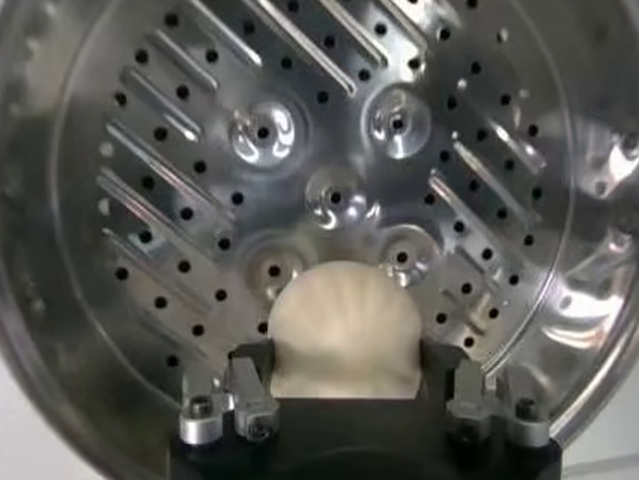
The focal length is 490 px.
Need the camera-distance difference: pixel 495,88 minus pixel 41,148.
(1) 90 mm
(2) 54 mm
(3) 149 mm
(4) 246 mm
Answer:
2
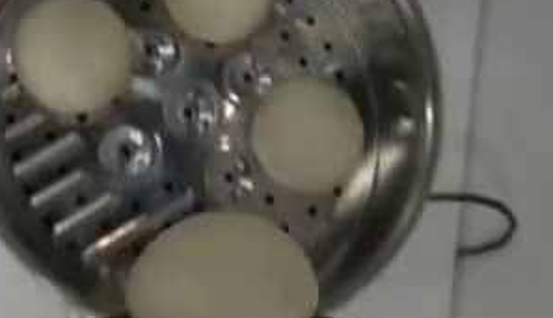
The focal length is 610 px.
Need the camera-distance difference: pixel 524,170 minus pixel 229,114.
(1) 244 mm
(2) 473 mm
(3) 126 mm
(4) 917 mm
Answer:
1
